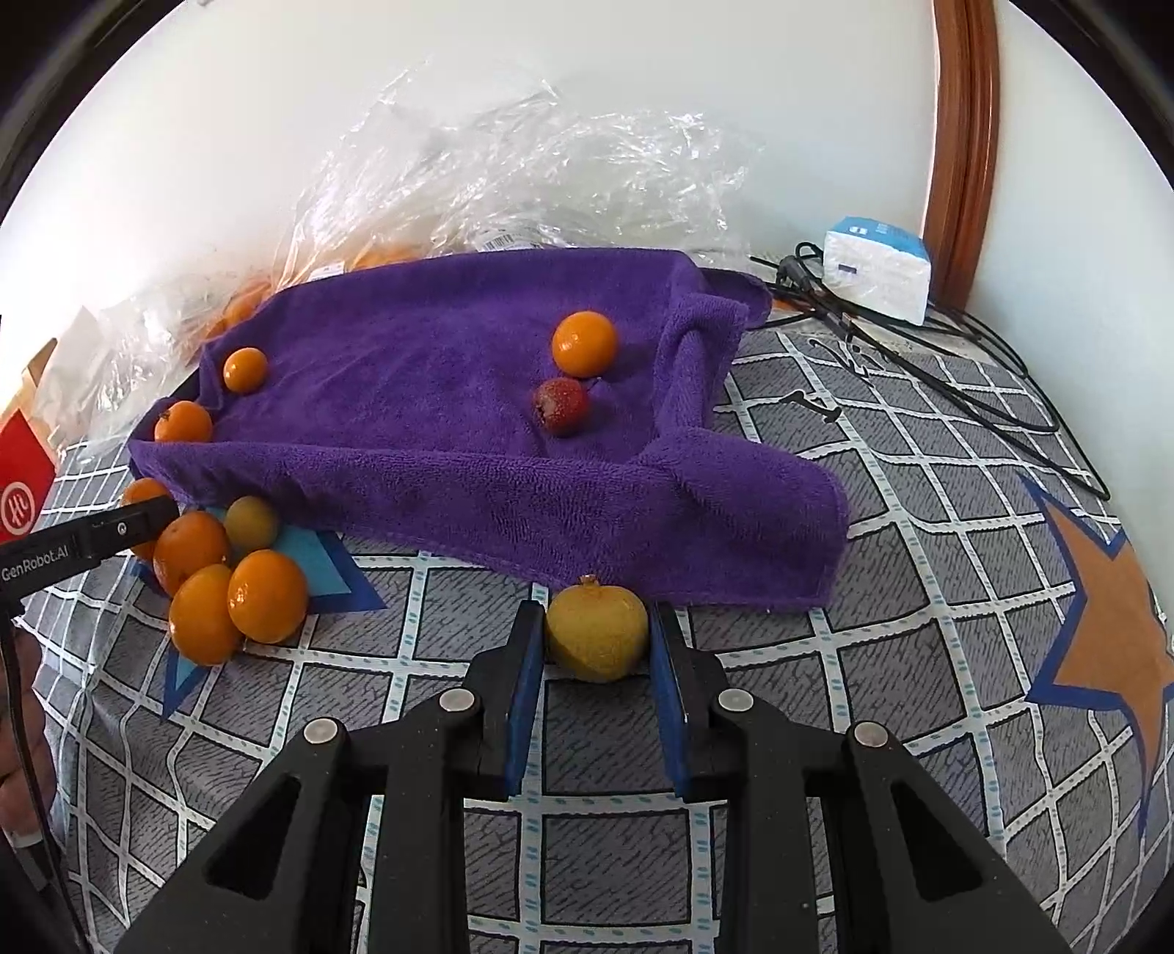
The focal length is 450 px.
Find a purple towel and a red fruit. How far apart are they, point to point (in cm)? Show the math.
Purple towel: at (393, 422), depth ≈ 19.6 cm
Red fruit: at (560, 398), depth ≈ 17.2 cm
Difference in the image plane ≈ 8.1 cm
Depth difference = 19.6 - 17.2 = 2.4 cm
Total distance = √(difference in the image plane² + depth difference²) = √(8.1² + 2.4²) = 8.4 cm
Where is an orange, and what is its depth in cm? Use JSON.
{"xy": [266, 591], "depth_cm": 11.7}
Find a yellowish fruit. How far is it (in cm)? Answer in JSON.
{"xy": [596, 627], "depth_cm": 10.6}
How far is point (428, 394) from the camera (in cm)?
20.8
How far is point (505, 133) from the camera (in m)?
0.295
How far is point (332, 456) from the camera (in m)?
0.134
